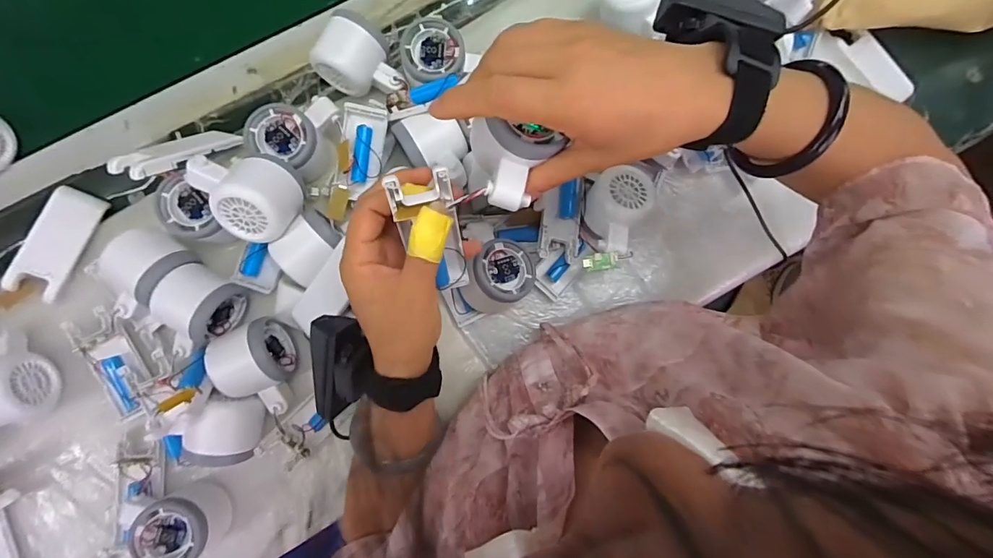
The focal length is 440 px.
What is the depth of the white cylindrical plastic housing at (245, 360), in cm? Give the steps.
Edge pixels: (273, 317), (273, 413)
Real size ≈ 8.3 cm
Size in pixels = 413 - 317 = 96 px
Distance = focal length * real size / size in pixels = 440 * 8.3 / 96 = 38.0 cm
